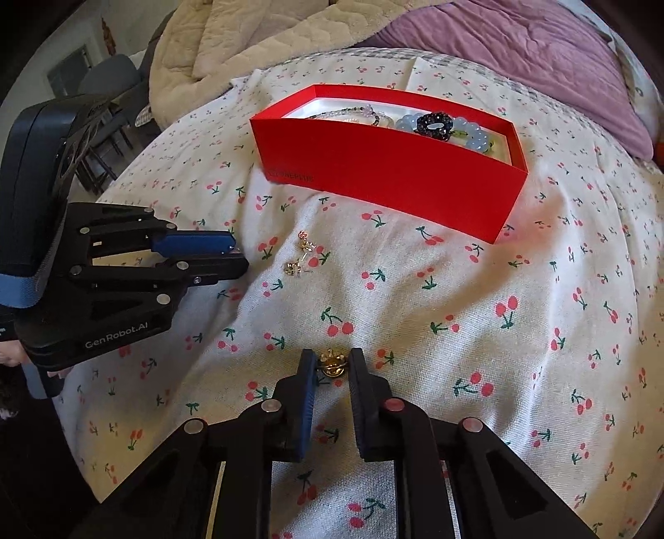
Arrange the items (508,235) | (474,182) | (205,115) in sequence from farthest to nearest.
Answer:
(205,115) > (508,235) > (474,182)

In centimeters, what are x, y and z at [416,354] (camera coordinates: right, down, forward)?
(3.7, 2.8, 10.9)

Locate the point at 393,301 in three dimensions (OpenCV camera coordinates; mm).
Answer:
(30, 5, 125)

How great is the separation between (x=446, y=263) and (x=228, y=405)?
0.440 ft

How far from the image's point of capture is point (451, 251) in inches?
5.25

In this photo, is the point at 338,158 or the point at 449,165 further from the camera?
the point at 338,158

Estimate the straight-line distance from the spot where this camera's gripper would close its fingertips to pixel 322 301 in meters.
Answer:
0.033

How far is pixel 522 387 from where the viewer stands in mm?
89

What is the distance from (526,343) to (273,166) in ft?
0.654

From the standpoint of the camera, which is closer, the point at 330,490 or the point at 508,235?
the point at 330,490

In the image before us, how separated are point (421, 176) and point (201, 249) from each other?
5.64 inches

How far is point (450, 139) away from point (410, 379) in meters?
0.159

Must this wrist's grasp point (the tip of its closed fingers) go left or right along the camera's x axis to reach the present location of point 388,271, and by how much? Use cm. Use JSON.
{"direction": "right", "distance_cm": 2.8}

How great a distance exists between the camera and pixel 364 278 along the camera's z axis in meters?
0.134

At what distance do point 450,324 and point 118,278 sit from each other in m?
0.158

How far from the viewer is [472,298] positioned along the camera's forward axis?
115 mm

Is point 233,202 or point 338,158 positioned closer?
point 338,158

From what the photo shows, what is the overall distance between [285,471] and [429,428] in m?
0.065

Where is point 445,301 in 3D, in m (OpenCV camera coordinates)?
(0.056, 0.005, 0.118)

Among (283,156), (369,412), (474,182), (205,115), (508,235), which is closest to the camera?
(369,412)

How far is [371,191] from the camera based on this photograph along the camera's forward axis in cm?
15.4

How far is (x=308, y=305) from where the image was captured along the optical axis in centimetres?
13.3

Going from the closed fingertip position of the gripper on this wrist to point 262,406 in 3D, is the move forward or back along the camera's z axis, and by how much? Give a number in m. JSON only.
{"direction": "back", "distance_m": 0.055}

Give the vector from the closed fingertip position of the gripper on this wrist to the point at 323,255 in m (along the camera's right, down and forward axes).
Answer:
(-0.006, -0.058, 0.016)

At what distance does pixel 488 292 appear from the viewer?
11.4cm

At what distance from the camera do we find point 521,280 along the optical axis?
11.1 centimetres

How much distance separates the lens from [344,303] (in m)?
0.130
